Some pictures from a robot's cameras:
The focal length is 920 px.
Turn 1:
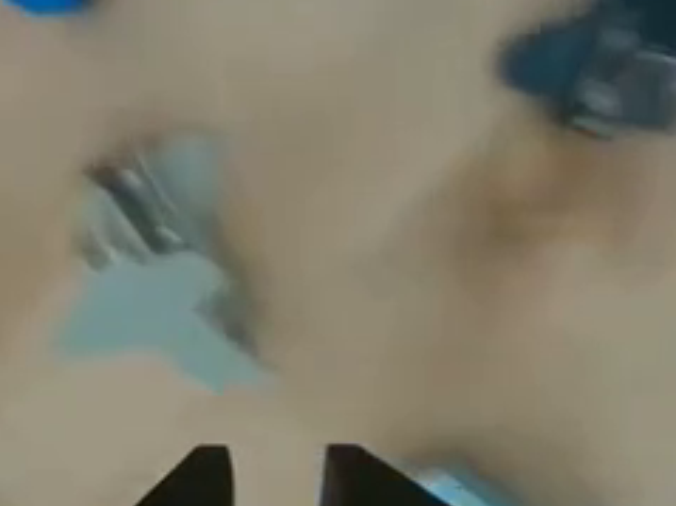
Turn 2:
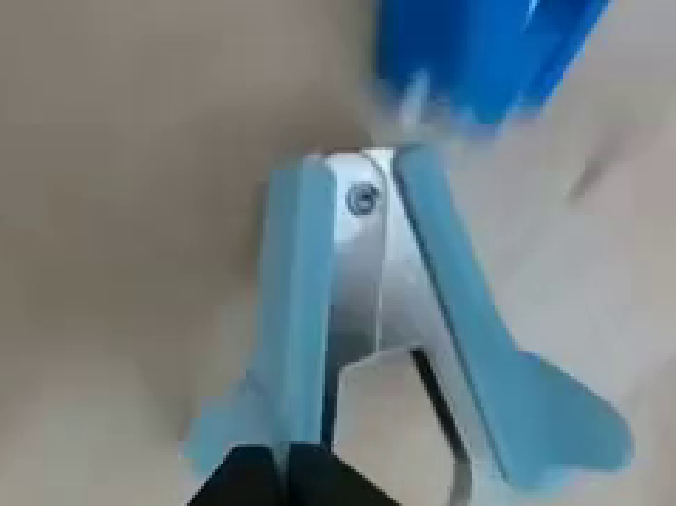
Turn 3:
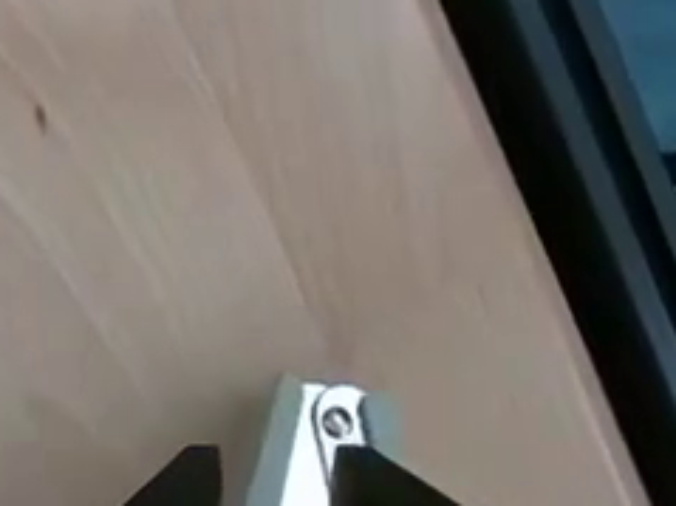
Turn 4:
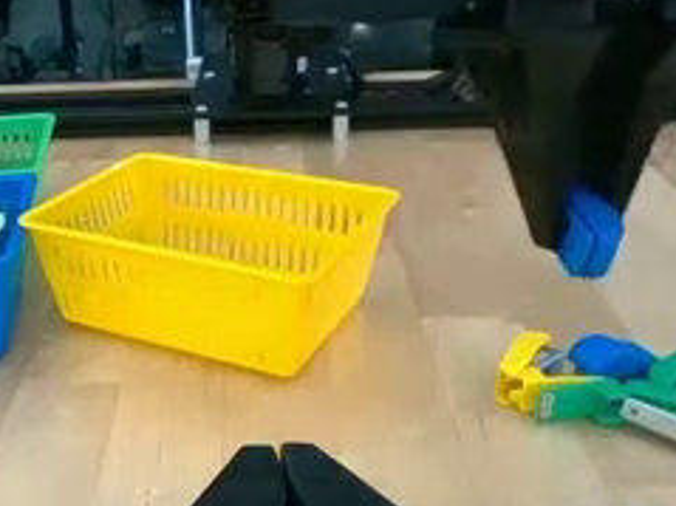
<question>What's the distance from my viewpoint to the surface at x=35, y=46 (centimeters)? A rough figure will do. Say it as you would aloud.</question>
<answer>two hundred ninety-eight centimetres</answer>
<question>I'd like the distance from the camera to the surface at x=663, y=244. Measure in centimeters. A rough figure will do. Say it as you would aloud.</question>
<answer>fifty-four centimetres</answer>
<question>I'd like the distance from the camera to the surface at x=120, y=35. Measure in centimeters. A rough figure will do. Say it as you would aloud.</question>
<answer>two hundred ninety-four centimetres</answer>
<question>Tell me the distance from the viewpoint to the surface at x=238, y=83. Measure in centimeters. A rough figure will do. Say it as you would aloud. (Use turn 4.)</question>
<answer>seventy-three centimetres</answer>
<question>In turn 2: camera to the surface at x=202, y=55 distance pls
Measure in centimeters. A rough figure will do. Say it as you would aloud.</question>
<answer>ten centimetres</answer>
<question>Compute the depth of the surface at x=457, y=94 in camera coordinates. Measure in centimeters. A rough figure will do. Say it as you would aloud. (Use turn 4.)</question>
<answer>seventy-six centimetres</answer>
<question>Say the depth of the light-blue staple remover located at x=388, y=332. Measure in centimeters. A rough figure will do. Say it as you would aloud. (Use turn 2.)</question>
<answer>twelve centimetres</answer>
